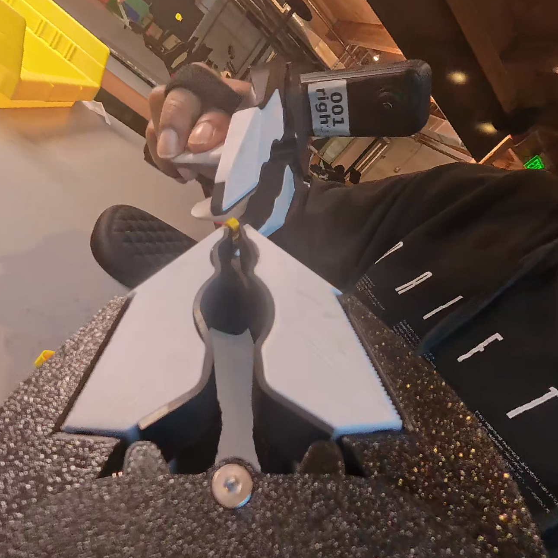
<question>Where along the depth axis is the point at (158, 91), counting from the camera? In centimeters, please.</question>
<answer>It's about 20.4 centimeters away.</answer>
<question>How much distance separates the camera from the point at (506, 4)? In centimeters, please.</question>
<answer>It's roughly 382.9 centimeters from the lens.</answer>
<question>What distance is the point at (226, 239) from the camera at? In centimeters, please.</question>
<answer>About 12.3 centimeters from the camera.</answer>
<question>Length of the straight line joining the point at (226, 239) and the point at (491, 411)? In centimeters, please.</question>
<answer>Looks like 21.9 centimeters.</answer>
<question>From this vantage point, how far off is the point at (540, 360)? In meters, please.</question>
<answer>I'd estimate 0.246 meters.</answer>
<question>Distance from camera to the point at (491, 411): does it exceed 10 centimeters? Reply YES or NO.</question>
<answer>YES</answer>
